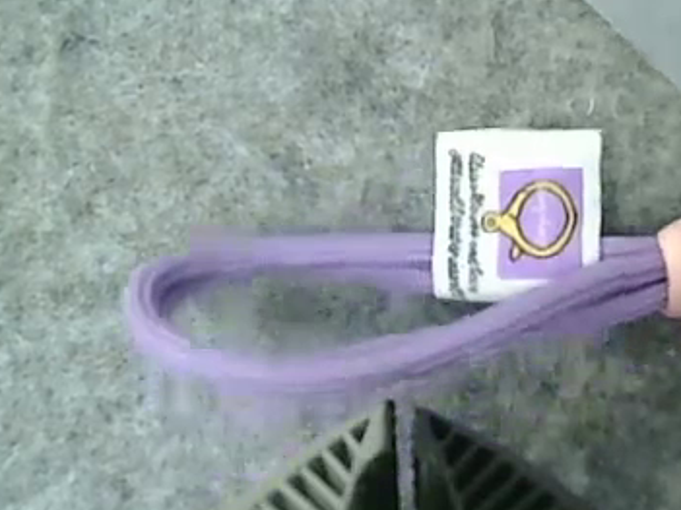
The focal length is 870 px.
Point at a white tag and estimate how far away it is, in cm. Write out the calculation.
Position in the image: (518, 200)
Edges: (435, 216), (600, 216)
Apparent span = 600 - 435 = 165 px
Physical span ≈ 2.9 cm
Distance from the camera = focal length · physical span / apparent span = 870 · 2.9 / 165 = 15.3 cm
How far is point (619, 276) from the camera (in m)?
0.144
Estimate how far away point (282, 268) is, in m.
0.160
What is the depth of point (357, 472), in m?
0.112
